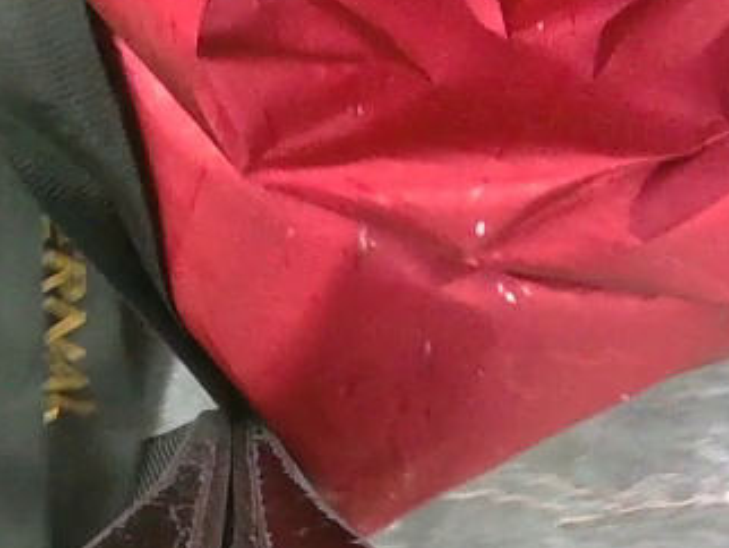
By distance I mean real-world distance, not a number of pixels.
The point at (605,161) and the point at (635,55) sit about 19 millimetres from each other.
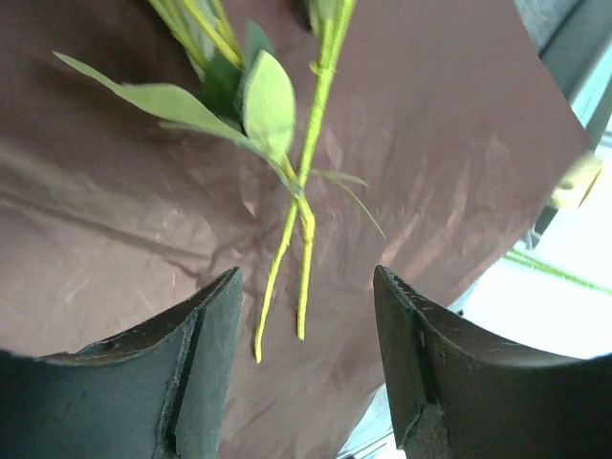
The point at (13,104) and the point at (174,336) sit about 91 millimetres from each other.
